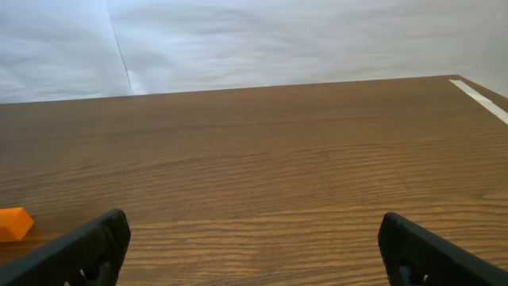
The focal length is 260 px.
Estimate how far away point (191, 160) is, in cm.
40.0
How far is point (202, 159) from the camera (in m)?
0.40
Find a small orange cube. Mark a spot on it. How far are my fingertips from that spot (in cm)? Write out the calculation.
Where the fingertips would meet: at (253, 225), depth ≈ 9.9 cm
Small orange cube: at (13, 222), depth ≈ 28.3 cm
Ahead = object depth - fingertip depth = 28.3 - 9.9 = 18.4 cm
Right of the fingertips ≈ -26.3 cm
Down from the fingertips ≈ 5.4 cm
Total distance = √(ahead² + right² + down²) = √(18.4² + (-26.3)² + 5.4²) = 32.5 cm
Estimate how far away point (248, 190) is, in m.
0.34
